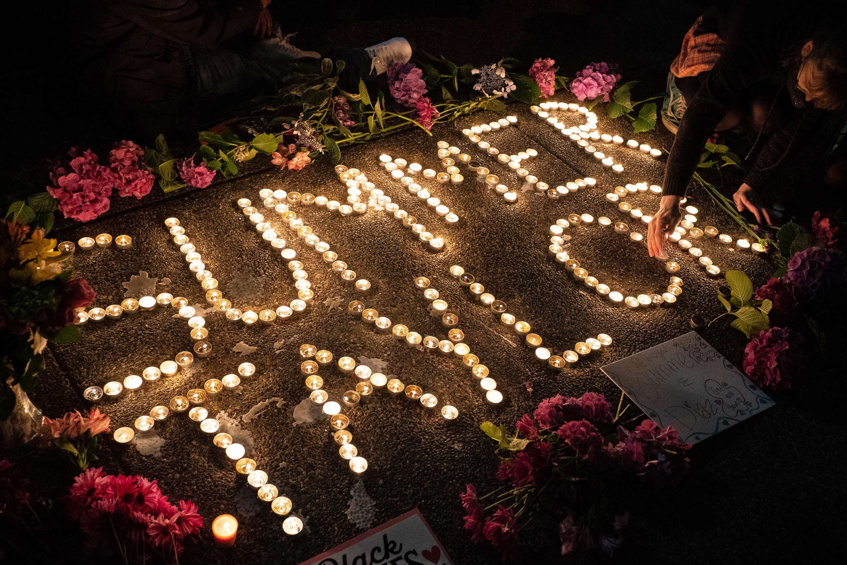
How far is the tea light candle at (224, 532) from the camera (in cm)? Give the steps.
Endpoints: (225, 514), (225, 546)
True span ≈ 9.2 cm
Span in the image = 546 - 514 = 32 px
Focal length ≈ 600 px
Depth = focal length * true span / span in the image = 600 * 9.2 / 32 = 172.5 cm
